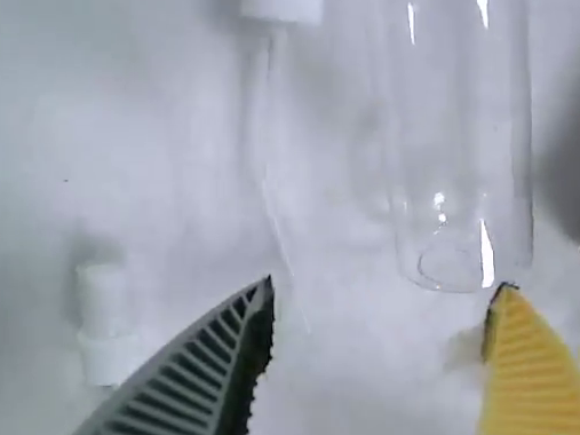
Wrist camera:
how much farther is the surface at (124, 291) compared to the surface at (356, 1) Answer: about 3.4 centimeters
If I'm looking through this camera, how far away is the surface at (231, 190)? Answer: about 18.0 centimeters
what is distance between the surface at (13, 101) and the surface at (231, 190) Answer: about 7.5 centimeters
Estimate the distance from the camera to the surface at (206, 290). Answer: about 19.4 centimeters
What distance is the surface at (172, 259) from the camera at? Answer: about 19.0 centimeters
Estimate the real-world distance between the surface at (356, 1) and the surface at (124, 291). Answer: about 12.8 centimeters
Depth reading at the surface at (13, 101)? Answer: about 17.1 centimeters
